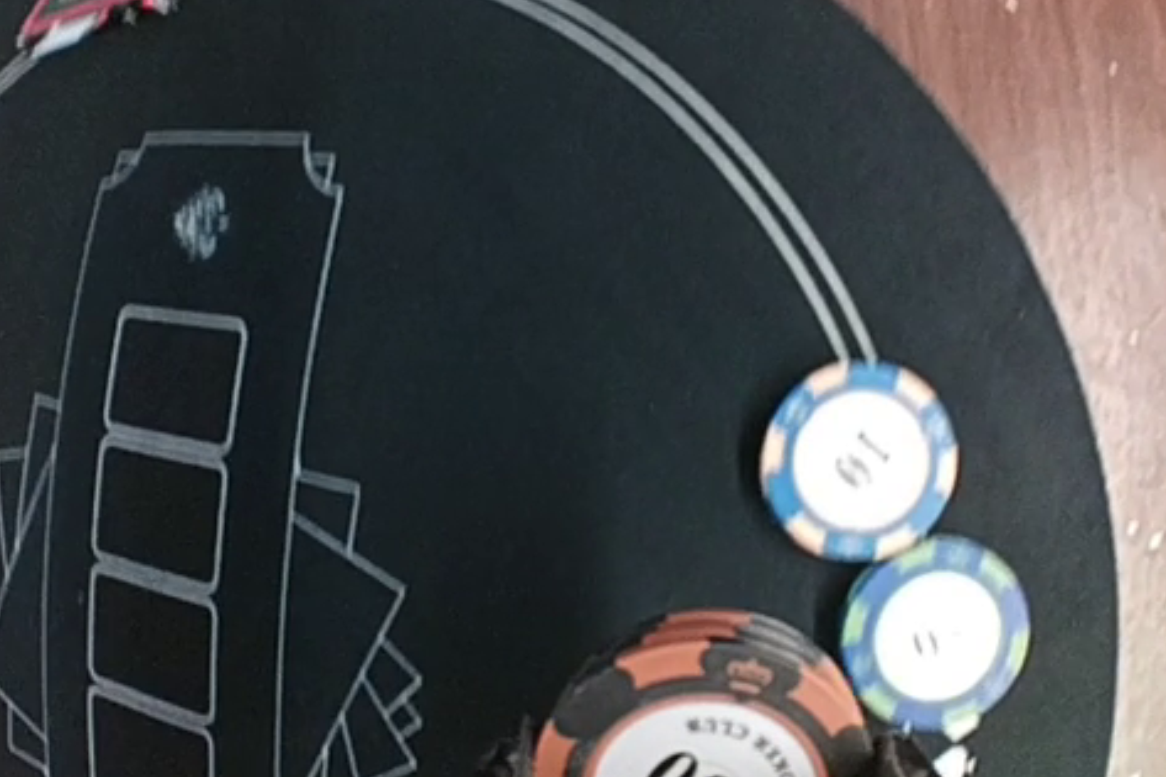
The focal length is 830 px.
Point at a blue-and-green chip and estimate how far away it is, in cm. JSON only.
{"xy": [937, 635], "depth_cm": 15.9}
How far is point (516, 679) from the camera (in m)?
0.17
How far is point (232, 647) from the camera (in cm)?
17.6
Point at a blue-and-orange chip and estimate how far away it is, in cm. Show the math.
Pixel: (859, 460)
Opposite edges: (787, 534), (930, 391)
Size in pixels = sqrt((930 - 787)^2 + (534 - 391)^2) = 202 px
True size ≈ 4.1 cm
Depth = focal length * true size / size in pixels = 830 * 4.1 / 202 = 16.8 cm
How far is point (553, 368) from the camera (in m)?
0.18
